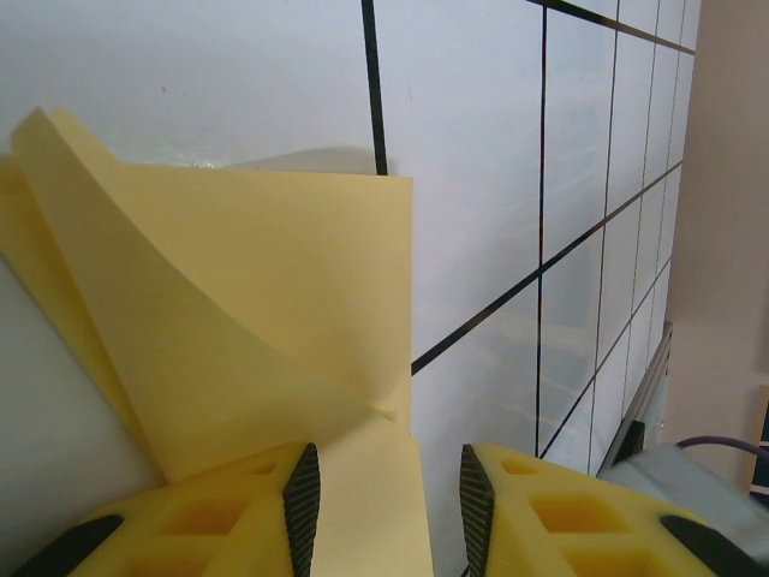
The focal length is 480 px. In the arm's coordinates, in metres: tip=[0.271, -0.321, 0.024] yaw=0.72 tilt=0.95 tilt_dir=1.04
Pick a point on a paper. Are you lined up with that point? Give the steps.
Paper: at (244, 293)
Where the gripper would land, going straight down: (332, 441)
Error right in the image: about -0.019 m
Error up in the image: about 0.036 m
Image right, in the arm's axes = (cos(yaw), sin(yaw)) = (cos(0.72), sin(0.72)) = (0.752, 0.659)
Image up, in the arm's axes = (-sin(yaw), cos(yaw)) = (-0.659, 0.752)
Move = error right * image right + error up * image up = -0.019 * (0.752, 0.659) + 0.036 * (-0.659, 0.752) = (-0.038, 0.015) m
Goal = tip + move = (0.271, -0.321) + (-0.038, 0.015) = (0.233, -0.306) m
Length of the move = sqrt((-0.038)^2 + 0.015^2) = 0.041 m
Lined up (within 0.02 m)? 0.041 >= 0.02, so no
